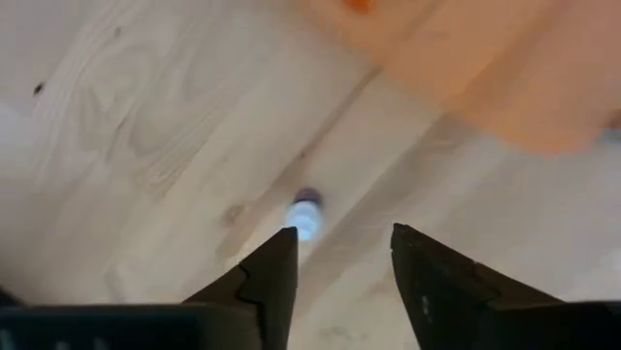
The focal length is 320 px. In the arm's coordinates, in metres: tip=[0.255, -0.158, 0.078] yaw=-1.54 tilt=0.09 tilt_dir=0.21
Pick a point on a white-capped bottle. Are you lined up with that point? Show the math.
White-capped bottle: at (306, 211)
Going straight down, the gripper lands at: (332, 173)
Error right in the image ≈ -0.016 m
Error up in the image ≈ -0.021 m
Image right, in the arm's axes = (cos(yaw), sin(yaw)) = (cos(-1.54), sin(-1.54)) = (0.031, -1.000)
Image up, in the arm's axes = (-sin(yaw), cos(yaw)) = (1.000, 0.031)
Move = error right × image right + error up × image up = -0.016 × (0.031, -1.000) + (-0.021) × (1.000, 0.031) = (-0.021, 0.015) m
Goal = tip + move = (0.255, -0.158) + (-0.021, 0.015) = (0.234, -0.143) m
Length of the move = √((-0.021)² + 0.015²) = 0.026 m
Lined up (within 0.02 m)? 0.026 ≥ 0.02, so no
